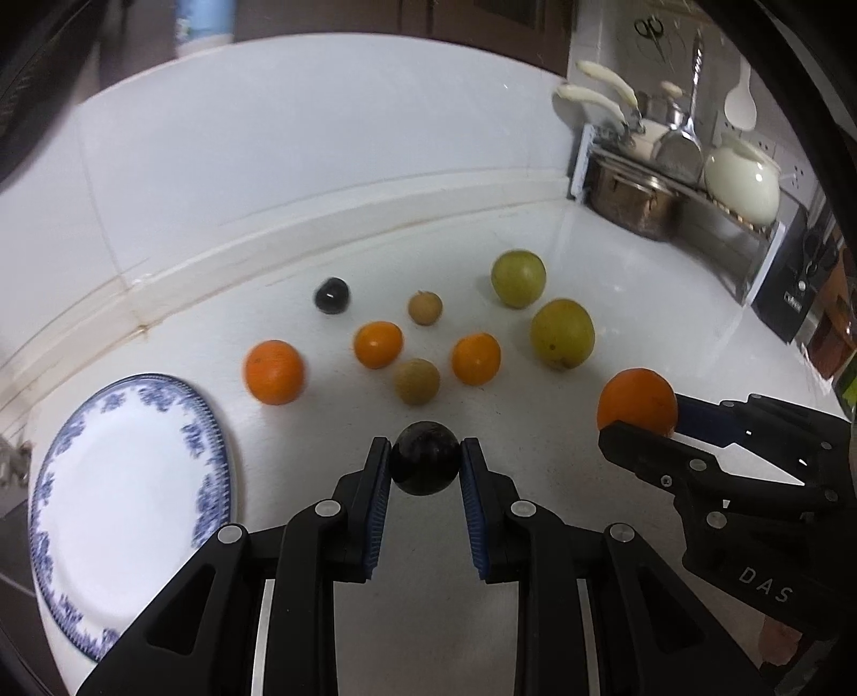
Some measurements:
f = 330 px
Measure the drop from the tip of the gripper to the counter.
The drop is 4.7 centimetres.
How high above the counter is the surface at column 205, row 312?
Its height is 0.0 centimetres.
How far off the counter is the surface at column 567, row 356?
It's 2.3 centimetres up.
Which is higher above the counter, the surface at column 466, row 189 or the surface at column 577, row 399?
The surface at column 466, row 189 is higher.
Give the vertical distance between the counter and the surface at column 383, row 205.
It's 3.7 centimetres up.
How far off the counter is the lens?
It's 16.6 centimetres up.
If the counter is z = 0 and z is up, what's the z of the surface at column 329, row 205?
It's 4.9 centimetres up.
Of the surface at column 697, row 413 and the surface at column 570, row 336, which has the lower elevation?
It's the surface at column 570, row 336.
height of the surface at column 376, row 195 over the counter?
It's 4.8 centimetres up.
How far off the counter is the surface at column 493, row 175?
Its height is 5.3 centimetres.
